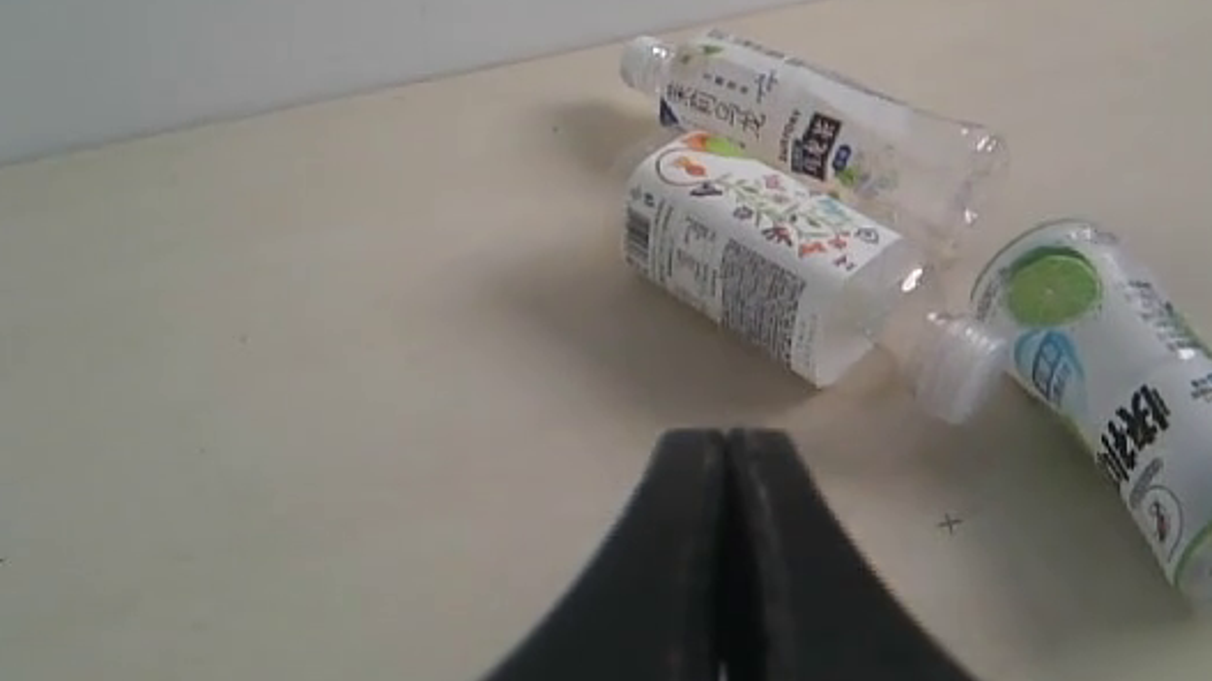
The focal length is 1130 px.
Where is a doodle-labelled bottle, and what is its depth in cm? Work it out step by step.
Location: (762, 258)
Endpoints: (629, 186), (994, 382)
Span in the image = sqrt((994 - 629)**2 + (382 - 186)**2) = 414 px
True span ~ 17.0 cm
Distance = focal length * true span / span in the image = 1130 * 17.0 / 414 = 46.4 cm
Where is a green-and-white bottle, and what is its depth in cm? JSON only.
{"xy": [1176, 445], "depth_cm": 38.1}
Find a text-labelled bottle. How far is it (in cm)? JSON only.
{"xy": [810, 132], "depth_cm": 53.5}
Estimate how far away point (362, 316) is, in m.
0.492
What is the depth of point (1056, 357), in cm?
42.8
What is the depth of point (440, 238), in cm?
53.8
